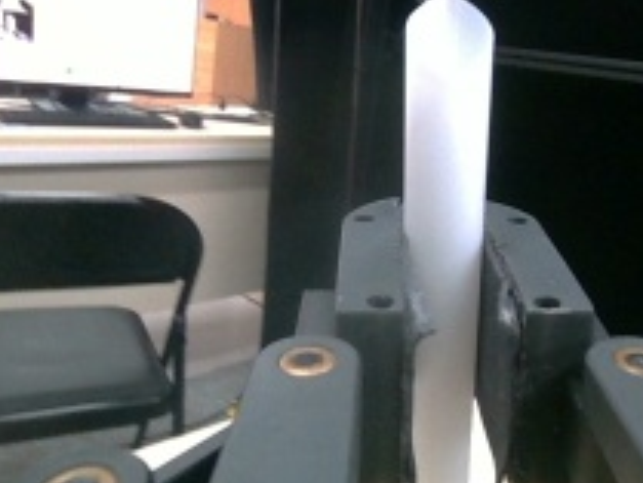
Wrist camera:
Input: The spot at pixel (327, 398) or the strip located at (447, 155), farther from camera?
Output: the strip located at (447, 155)
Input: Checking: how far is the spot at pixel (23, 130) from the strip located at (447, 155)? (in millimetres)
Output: 1633mm
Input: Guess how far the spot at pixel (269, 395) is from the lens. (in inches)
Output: 2.6in
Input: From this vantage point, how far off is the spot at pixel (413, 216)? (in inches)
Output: 3.8in
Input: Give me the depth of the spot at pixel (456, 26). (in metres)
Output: 0.089m
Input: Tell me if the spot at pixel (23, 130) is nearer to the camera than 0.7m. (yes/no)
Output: no
